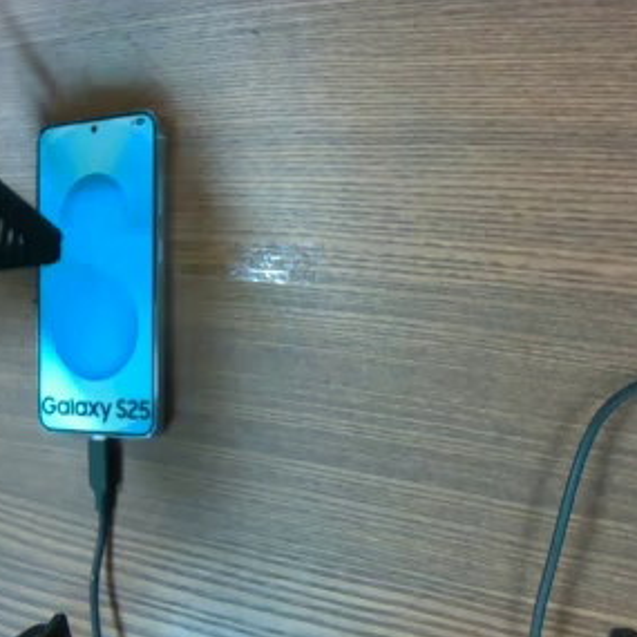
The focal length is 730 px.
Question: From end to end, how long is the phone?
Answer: 14.2 cm.

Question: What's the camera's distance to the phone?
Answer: 32.7 cm.

